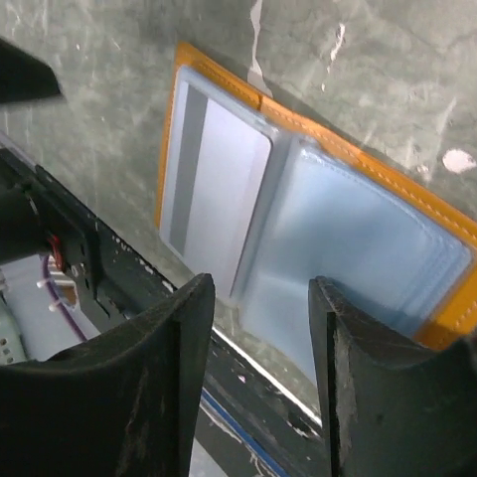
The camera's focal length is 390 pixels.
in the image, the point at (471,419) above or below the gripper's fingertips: Below
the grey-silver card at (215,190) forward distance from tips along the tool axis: 4 cm
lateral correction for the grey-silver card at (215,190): Left by 2 cm
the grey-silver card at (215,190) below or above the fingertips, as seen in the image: Above
